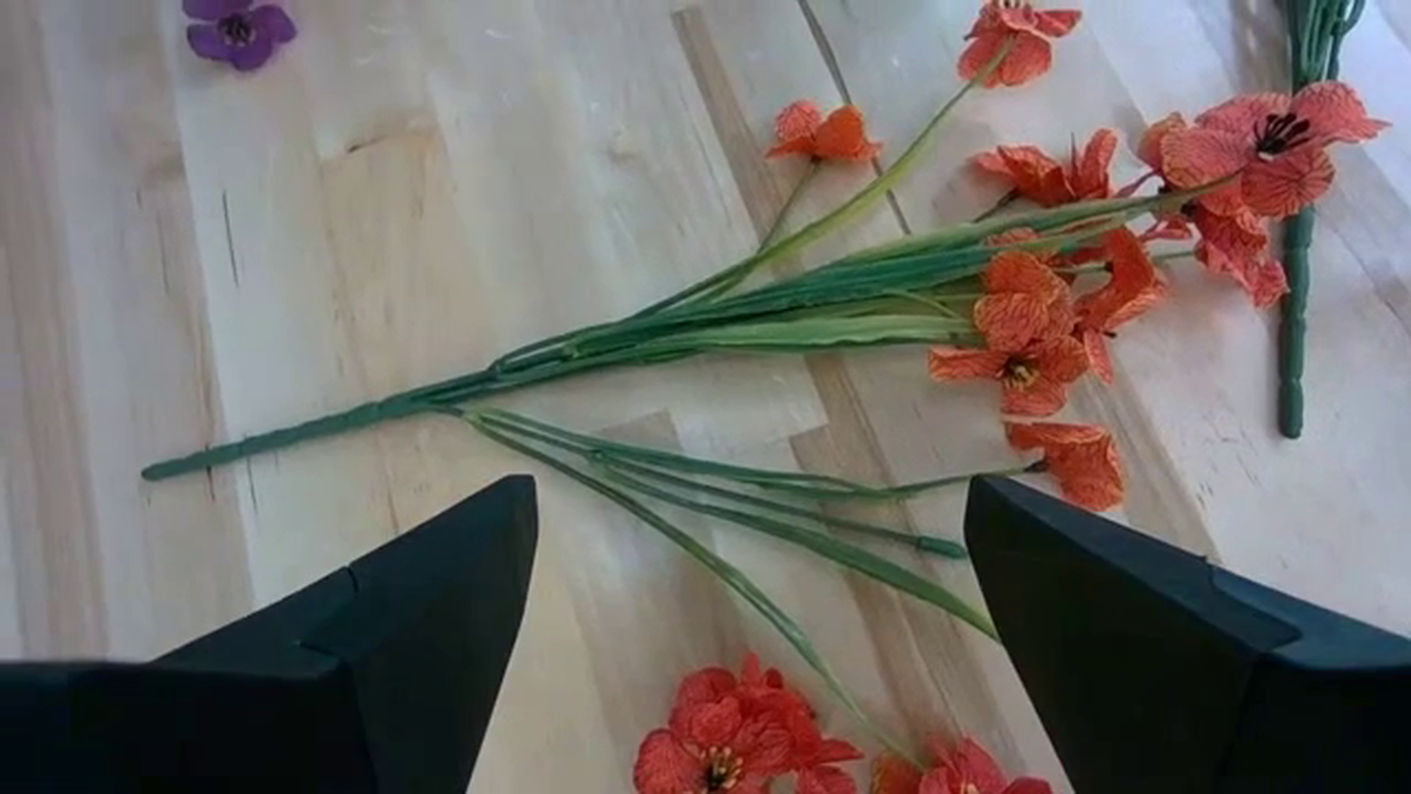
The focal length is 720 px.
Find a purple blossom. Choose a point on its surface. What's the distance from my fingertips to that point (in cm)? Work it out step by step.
Where the fingertips would meet: at (771, 512), depth ≈ 10.9 cm
Purple blossom: at (237, 34), depth ≈ 25.6 cm
Forward = object depth - fingertip depth = 25.6 - 10.9 = 14.7 cm
Right of the fingertips ≈ -17.8 cm
Down from the fingertips ≈ -14.7 cm
Straight-line distance = √(forward² + right² + down²) = √(14.7² + (-17.8)² + (-14.7)²) = 27.4 cm
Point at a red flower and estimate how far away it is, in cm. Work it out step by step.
Position in the image: (830, 140)
Edge pixels: (777, 127), (865, 134)
Apparent span = √((865 - 777)² + (134 - 127)²) = 88 px
True span ≈ 2.8 cm
Depth = focal length · true span / apparent span = 720 · 2.8 / 88 = 22.9 cm
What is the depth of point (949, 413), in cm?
21.0
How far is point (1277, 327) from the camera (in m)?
0.211
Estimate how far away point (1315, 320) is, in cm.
21.1
